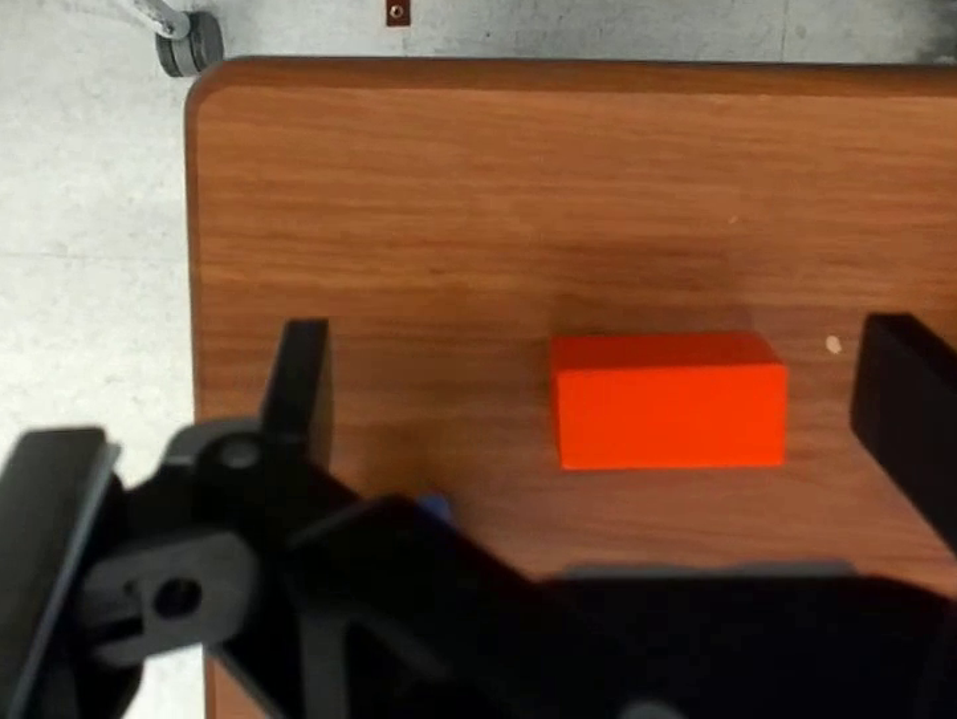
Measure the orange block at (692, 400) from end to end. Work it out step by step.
Physical span ≈ 6.1 cm
Endpoints: (553, 404), (787, 398)
Apparent span = √((787 - 553)² + (404 - 398)²) = 234 px
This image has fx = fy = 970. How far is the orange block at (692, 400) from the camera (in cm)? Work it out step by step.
Distance from the camera = focal length × physical span / apparent span = 970 × 6.1 / 234 = 25.3 cm
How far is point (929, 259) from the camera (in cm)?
27.5
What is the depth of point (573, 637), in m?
0.08
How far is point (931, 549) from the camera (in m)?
0.29
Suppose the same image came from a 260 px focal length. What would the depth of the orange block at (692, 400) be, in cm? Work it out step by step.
Distance from the camera = focal length × physical span / apparent span = 260 × 6.1 / 234 = 6.8 cm
